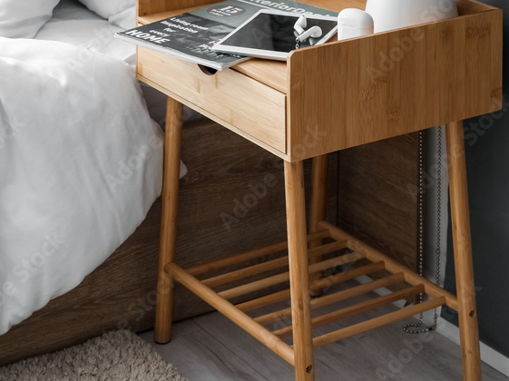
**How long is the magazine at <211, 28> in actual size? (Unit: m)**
0.31

